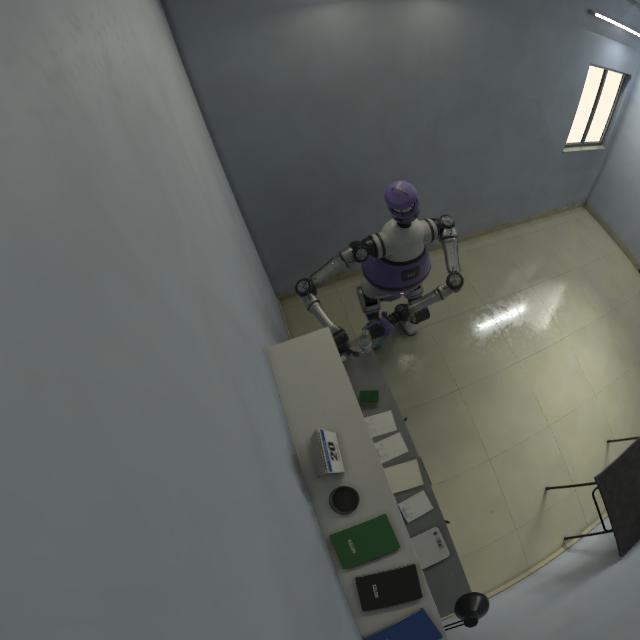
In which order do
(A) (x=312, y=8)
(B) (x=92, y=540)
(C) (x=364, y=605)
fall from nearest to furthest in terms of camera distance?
1. (B) (x=92, y=540)
2. (C) (x=364, y=605)
3. (A) (x=312, y=8)

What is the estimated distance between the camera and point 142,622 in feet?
0.394

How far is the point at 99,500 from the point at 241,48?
5.740ft

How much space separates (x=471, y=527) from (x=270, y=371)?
1907 mm

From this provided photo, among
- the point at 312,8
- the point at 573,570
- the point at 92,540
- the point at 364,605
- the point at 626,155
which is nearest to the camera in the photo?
the point at 92,540

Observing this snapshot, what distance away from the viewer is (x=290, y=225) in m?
2.246

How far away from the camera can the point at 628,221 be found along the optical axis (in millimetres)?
2475

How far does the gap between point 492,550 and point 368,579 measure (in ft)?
5.504

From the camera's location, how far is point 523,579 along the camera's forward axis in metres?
1.441

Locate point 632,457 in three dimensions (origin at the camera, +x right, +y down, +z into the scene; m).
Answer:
(1.871, 0.823, 1.177)

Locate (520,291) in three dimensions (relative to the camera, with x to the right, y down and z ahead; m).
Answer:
(1.884, -0.268, 2.655)

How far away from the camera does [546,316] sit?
8.171 feet

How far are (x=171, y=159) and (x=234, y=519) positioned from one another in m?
0.693

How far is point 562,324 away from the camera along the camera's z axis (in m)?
2.425

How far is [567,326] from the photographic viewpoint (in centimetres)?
240.6

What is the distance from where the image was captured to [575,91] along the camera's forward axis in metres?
1.664

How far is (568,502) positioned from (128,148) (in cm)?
303.4

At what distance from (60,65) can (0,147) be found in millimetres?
176

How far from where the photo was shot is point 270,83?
135.7cm

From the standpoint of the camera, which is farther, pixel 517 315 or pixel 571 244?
pixel 571 244

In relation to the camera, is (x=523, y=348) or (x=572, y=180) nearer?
(x=523, y=348)

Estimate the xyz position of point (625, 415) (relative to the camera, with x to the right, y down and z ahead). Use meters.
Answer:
(2.708, 0.846, 1.891)

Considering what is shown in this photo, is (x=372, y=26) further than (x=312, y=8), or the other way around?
(x=372, y=26)
